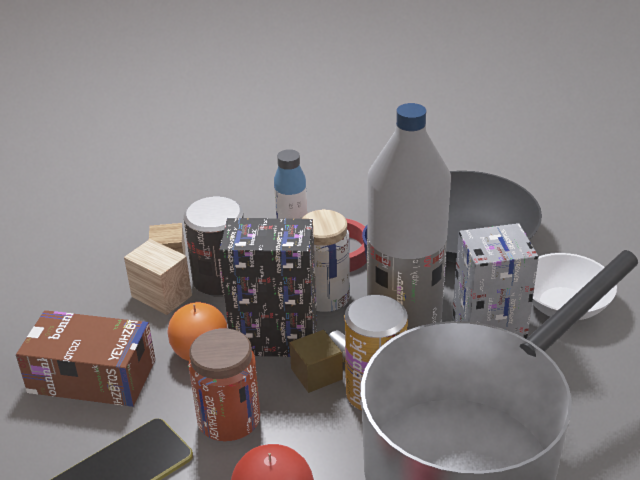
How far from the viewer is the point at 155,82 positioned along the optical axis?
1.689 m

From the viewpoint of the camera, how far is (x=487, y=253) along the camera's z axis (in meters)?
1.045

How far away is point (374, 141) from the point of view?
150.3 cm

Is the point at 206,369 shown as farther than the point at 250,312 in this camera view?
No

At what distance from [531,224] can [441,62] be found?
22.03 inches

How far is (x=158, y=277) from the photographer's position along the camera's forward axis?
45.11 inches

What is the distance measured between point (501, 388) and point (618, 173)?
537 mm

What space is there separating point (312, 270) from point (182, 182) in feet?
1.391

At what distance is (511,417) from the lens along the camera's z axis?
1.023 m

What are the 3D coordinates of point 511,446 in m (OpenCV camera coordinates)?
(0.202, 0.217, 0.990)

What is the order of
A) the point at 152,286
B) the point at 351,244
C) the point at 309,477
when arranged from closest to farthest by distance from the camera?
the point at 309,477
the point at 152,286
the point at 351,244

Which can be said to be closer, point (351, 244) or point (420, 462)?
point (420, 462)

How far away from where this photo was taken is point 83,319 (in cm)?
108.4

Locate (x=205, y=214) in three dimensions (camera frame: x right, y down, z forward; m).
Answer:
(-0.141, -0.031, 1.162)

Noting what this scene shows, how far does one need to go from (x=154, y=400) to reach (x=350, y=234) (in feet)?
1.238

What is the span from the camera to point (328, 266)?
112.5cm

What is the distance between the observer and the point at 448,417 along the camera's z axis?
102.5 centimetres
